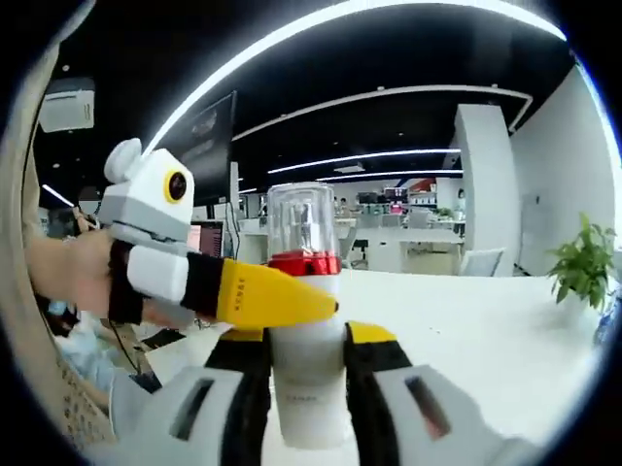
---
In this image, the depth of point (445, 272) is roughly 2.90m.
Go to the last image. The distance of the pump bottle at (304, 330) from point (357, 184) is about 5.76m.
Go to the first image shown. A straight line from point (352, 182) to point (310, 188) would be 5.76m long.
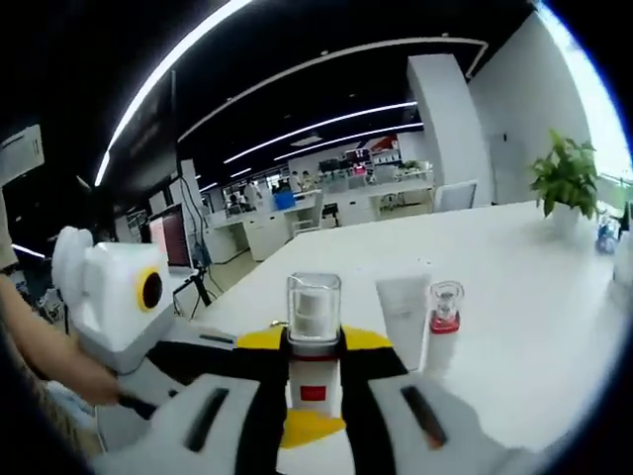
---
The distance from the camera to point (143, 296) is 0.08m.
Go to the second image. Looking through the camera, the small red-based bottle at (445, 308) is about 0.19m away.
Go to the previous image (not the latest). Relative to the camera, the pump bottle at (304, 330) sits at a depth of 0.09m.
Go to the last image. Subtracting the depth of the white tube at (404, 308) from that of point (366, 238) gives 0.72m.
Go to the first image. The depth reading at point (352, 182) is 5.57m.
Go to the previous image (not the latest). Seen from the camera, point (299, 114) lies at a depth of 2.84m.
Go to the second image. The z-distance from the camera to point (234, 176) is 5.27m.
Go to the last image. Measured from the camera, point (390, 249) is 0.74m away.
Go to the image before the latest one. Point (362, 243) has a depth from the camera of 2.66m.
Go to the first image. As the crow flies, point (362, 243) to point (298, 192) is 2.65m.
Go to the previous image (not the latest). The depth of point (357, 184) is 5.52m.
